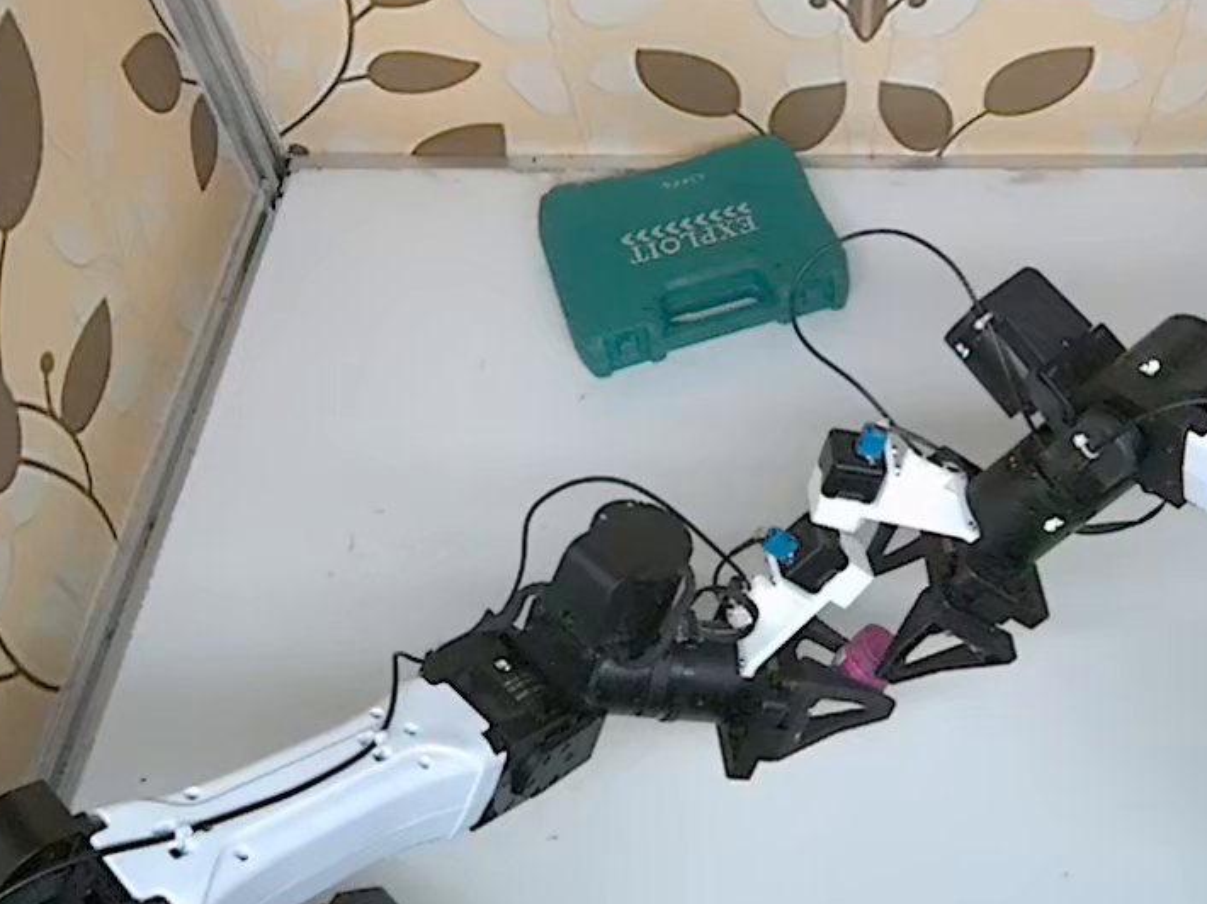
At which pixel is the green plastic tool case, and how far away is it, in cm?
(675, 254), 109.6 cm
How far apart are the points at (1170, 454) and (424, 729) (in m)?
0.364
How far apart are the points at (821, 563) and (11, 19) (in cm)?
69.7
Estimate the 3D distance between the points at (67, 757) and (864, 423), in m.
0.677
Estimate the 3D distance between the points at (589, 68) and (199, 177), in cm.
38.0
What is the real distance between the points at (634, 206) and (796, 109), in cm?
19.6
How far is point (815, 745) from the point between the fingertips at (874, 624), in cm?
7.7
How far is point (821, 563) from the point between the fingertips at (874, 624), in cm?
10.2
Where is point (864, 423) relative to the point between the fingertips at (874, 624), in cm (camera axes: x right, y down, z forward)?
-1.1, -12.9, -8.1
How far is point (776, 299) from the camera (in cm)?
108.1
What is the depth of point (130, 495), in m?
1.056
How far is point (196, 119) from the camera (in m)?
1.165
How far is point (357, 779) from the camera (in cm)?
53.1
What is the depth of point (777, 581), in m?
0.676
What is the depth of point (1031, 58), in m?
1.172
